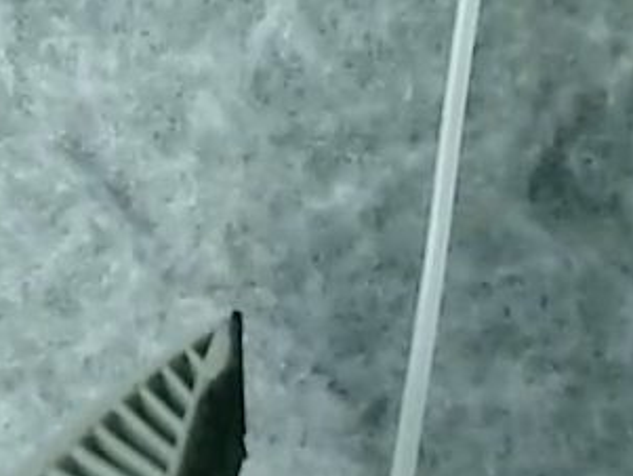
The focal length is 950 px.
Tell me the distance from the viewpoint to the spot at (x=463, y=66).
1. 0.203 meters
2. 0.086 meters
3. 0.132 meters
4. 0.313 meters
3
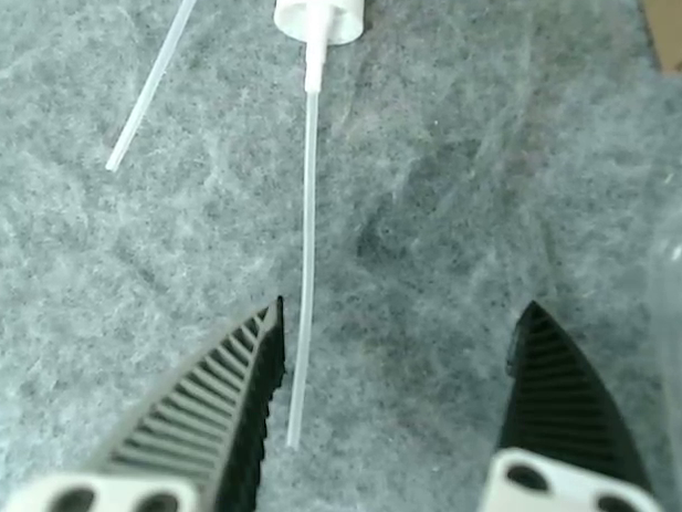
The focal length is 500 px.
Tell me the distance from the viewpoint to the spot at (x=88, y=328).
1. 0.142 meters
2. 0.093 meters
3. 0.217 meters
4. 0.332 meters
1
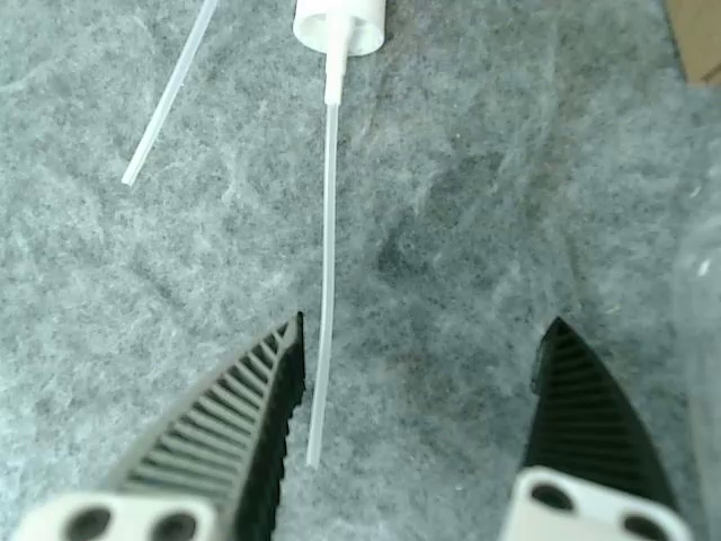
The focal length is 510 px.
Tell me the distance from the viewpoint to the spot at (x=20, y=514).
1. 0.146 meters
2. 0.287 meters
1
